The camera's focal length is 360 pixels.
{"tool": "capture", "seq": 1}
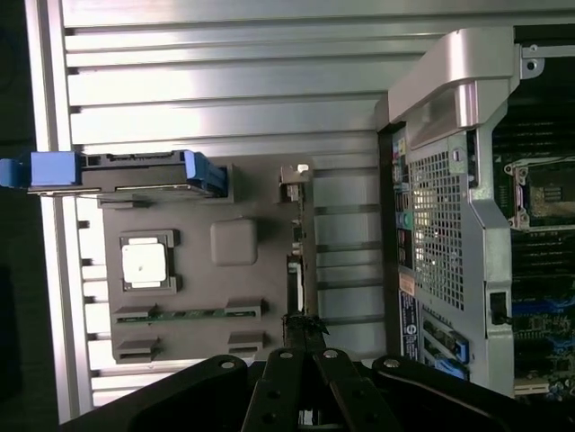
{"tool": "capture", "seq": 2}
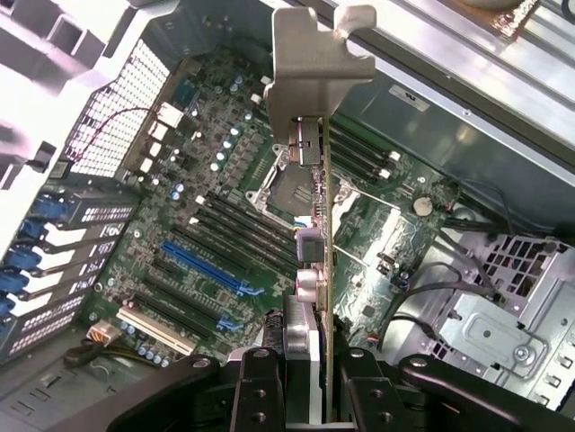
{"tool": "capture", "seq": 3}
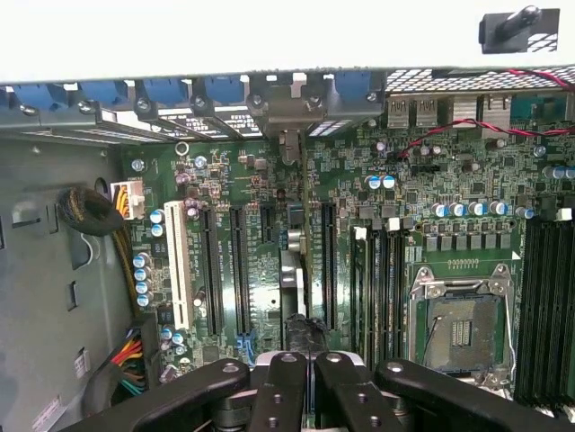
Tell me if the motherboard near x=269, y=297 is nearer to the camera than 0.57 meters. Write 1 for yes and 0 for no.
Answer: 1
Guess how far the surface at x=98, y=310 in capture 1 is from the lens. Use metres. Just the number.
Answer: 0.372
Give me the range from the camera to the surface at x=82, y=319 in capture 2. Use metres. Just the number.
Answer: 0.370
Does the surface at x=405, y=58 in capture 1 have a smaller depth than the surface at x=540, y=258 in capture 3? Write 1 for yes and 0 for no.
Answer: 0
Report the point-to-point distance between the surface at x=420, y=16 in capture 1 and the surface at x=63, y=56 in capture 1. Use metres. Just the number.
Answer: 0.378
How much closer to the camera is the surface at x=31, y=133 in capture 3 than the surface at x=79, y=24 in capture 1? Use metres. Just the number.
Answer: 0.223
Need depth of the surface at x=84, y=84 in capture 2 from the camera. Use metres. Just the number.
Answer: 0.215
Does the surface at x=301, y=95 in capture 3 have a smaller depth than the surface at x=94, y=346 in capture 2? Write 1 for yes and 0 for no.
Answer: 1
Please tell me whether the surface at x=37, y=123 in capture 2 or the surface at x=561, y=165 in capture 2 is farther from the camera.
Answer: surface at x=37, y=123 in capture 2
